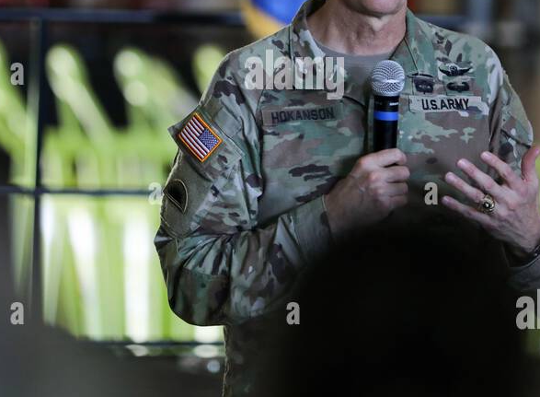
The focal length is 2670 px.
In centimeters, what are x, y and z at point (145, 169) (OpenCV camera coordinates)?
(-44, -10, 936)

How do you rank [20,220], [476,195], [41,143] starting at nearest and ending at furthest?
1. [476,195]
2. [41,143]
3. [20,220]

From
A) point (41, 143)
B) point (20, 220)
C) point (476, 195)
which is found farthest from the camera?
point (20, 220)

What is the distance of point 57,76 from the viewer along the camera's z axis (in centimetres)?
952

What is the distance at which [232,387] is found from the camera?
3173 millimetres

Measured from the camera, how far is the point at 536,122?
11033mm

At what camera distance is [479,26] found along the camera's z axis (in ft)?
36.9

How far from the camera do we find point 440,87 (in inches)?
127

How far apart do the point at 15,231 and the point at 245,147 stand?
627 cm

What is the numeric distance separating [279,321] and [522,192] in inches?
13.1

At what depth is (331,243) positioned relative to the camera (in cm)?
299

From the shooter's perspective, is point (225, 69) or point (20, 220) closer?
point (225, 69)

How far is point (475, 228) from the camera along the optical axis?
3123 millimetres

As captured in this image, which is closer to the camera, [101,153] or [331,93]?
[331,93]

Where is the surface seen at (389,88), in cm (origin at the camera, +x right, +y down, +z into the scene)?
(14, -12, 303)

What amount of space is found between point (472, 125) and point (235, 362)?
1.34 feet

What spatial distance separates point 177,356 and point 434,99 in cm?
341

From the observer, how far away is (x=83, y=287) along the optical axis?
28.0ft

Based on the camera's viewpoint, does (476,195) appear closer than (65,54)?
Yes

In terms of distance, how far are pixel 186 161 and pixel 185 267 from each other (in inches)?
4.9

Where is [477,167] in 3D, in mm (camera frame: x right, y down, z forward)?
(249, -37, 3192)

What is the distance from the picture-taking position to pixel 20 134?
9279mm

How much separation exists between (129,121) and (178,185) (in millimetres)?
6534
